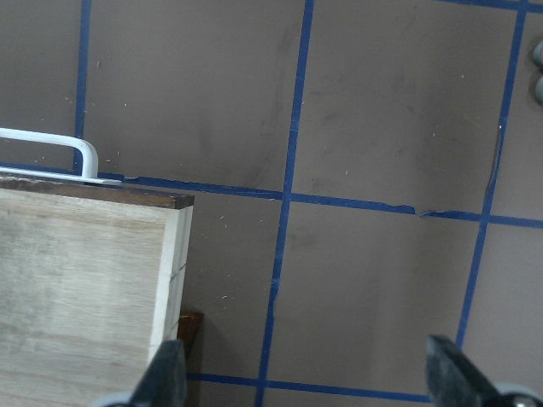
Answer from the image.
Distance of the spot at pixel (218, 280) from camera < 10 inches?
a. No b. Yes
a.
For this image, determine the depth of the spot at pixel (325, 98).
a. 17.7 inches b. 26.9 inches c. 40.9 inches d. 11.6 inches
a.
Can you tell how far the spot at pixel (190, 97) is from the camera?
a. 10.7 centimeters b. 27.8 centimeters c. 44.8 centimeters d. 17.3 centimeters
c.
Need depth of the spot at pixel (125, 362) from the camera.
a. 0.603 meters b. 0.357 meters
b.
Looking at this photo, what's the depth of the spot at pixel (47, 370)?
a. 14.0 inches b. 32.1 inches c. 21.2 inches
a.
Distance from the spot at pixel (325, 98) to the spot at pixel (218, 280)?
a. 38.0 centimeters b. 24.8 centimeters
b.
